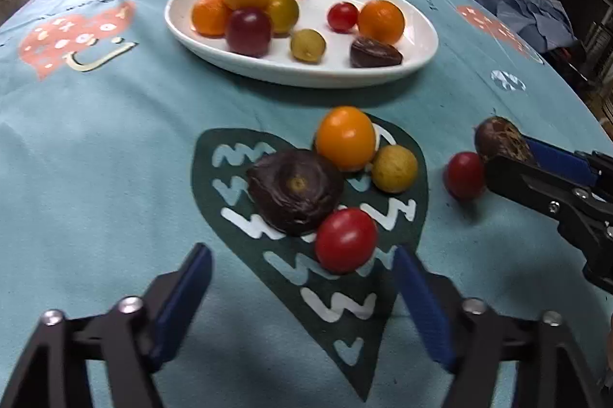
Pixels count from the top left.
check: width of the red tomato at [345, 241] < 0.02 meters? No.
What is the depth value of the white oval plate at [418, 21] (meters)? Approx. 0.26 meters.
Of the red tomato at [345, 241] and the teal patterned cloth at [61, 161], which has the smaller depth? The red tomato.
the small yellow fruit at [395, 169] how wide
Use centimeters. Approx. 3 centimeters.
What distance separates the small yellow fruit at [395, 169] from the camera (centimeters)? Approx. 15 centimeters.
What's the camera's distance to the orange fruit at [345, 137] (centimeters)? Approx. 15 centimeters.
